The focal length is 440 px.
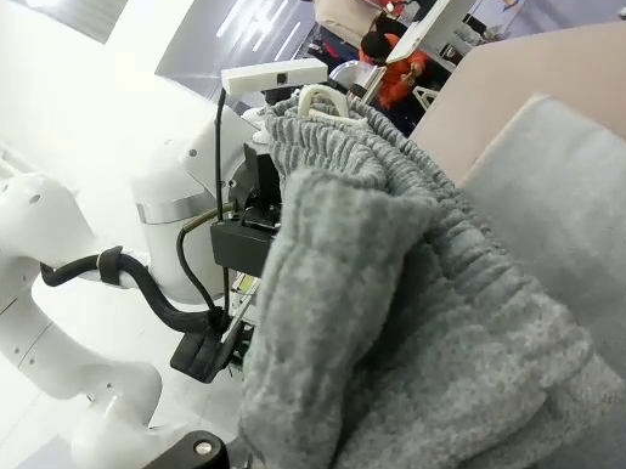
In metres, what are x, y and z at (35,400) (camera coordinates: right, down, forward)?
(-1.983, 1.139, 2.529)

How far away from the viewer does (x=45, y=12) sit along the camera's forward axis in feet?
11.221

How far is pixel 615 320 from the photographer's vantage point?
0.155 meters

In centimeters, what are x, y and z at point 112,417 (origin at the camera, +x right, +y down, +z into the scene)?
(-33.1, 29.3, 62.4)

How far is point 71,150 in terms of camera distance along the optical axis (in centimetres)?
395.7

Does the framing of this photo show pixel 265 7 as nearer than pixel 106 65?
No

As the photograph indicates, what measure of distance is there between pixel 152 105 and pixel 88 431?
12.351 ft

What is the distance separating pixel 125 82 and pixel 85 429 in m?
3.858

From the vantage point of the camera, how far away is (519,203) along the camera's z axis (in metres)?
0.283

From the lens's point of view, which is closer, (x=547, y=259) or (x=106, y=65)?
(x=547, y=259)

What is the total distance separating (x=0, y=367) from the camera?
2.549 metres

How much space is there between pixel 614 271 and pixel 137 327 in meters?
3.826

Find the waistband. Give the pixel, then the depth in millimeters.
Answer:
(354, 270), 79 millimeters

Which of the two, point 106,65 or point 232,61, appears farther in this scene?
point 232,61

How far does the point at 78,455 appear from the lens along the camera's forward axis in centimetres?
56.3

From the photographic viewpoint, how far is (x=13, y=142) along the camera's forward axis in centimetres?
391.5

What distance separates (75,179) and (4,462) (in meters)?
2.903

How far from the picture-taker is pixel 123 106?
3.822 m
